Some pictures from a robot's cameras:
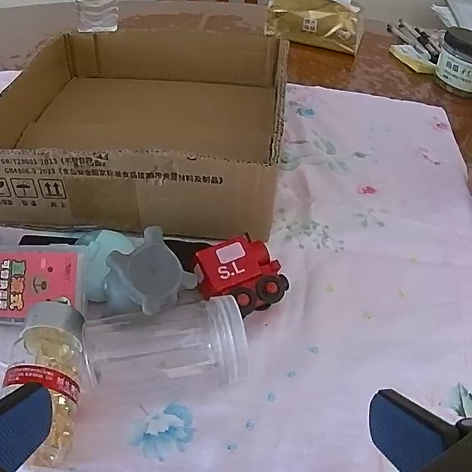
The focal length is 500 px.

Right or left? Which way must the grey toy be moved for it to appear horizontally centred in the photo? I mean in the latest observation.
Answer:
right
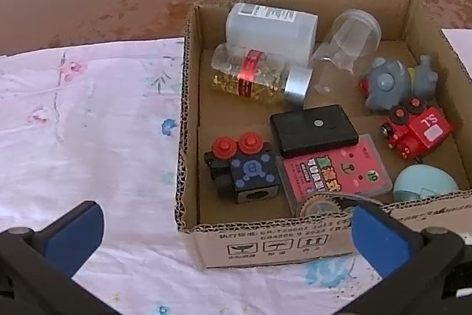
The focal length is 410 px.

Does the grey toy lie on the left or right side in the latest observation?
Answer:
right
